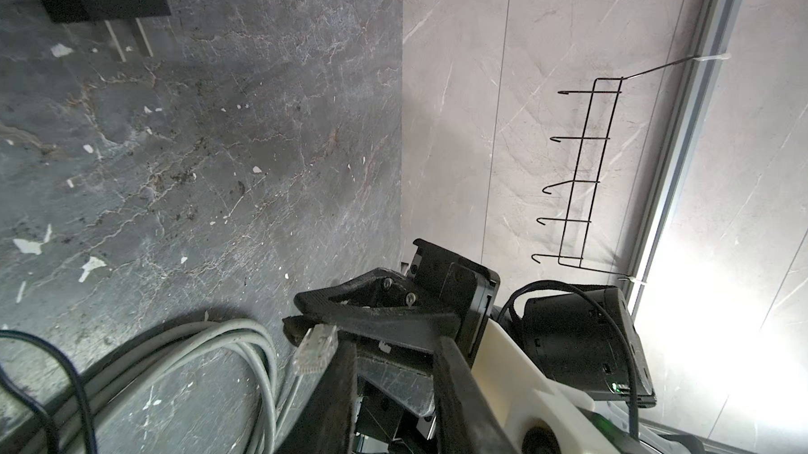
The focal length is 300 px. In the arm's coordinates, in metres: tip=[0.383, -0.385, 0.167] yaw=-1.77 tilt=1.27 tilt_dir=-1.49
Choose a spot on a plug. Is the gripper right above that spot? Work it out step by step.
Plug: pixel (315, 347)
Going straight down, the gripper lands at: (77, 285)
Error right in the image ≈ 0.007 m
Error up in the image ≈ -0.008 m
Image right, in the arm's axes = (cos(yaw), sin(yaw)) = (cos(-1.77), sin(-1.77)) = (-0.198, -0.980)
Image up, in the arm's axes = (-sin(yaw), cos(yaw)) = (0.980, -0.198)
Move = error right × image right + error up × image up = 0.007 × (-0.198, -0.980) + (-0.008) × (0.980, -0.198) = (-0.009, -0.005) m
Goal = tip + move = (0.383, -0.385) + (-0.009, -0.005) = (0.374, -0.390) m
Length of the move = √((-0.009)² + (-0.005)²) = 0.010 m
Lined up (within 0.02 m)? 0.010 < 0.02, so yes
